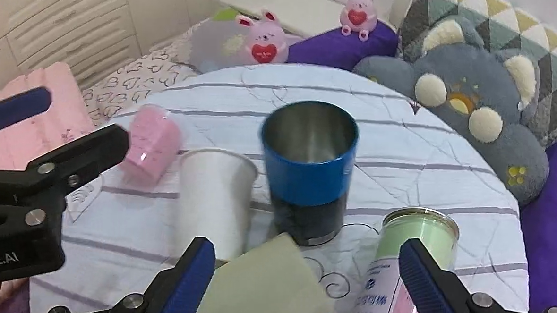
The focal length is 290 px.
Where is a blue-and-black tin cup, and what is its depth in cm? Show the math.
Position in the image: (309, 140)
Edge pixels: (268, 180), (353, 166)
Apparent span = √((353 - 268)² + (180 - 166)²) = 86 px
Real span ≈ 5.7 cm
Depth = focal length · real span / apparent span = 290 · 5.7 / 86 = 19.2 cm
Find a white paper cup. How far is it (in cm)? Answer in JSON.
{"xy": [217, 179], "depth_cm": 21.5}
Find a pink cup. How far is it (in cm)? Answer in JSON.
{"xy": [154, 134], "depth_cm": 26.1}
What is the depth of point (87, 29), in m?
1.20
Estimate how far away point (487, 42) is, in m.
0.68
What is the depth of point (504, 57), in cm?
61.5
